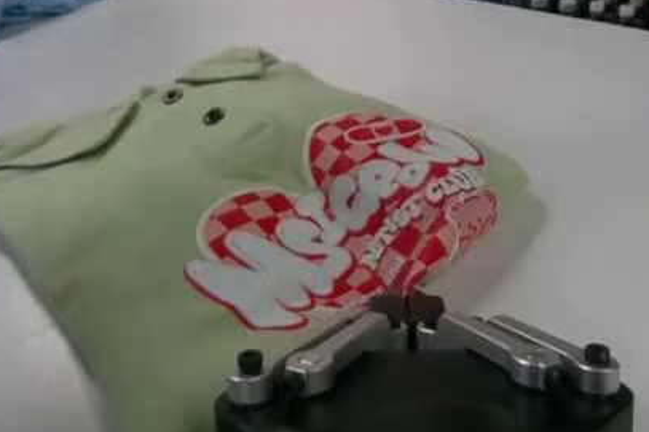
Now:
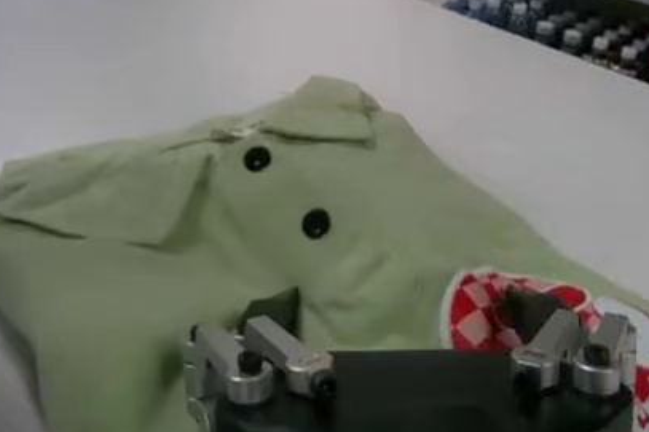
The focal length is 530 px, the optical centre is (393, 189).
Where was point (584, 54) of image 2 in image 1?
[581, 18]
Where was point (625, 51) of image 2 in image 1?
[623, 10]
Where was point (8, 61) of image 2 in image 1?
[42, 107]
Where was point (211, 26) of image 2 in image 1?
[220, 46]
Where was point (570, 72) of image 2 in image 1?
[569, 33]
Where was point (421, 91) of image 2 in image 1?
[429, 73]
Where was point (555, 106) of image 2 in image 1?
[560, 66]
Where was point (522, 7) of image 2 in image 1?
out of view
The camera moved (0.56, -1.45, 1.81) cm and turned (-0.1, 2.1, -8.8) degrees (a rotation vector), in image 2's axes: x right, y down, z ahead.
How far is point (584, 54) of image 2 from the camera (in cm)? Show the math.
Same point in image 1: (581, 18)
Lens distortion: small
With the camera's turn undone = (581, 18) rotated by (0.1, -2.1, 8.8) degrees = (583, 48)
Parallax in y = 48 − 54 = -6 px, too small to triangulate
Depth ≈ 122.5 cm
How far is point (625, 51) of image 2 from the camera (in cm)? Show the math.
Same point in image 1: (623, 10)
Lens distortion: small
With the camera's turn undone = (623, 10) rotated by (0.1, -2.1, 8.8) degrees = (625, 47)
Parallax in y = 47 − 51 = -4 px, too small to triangulate
Depth ≈ 115.1 cm
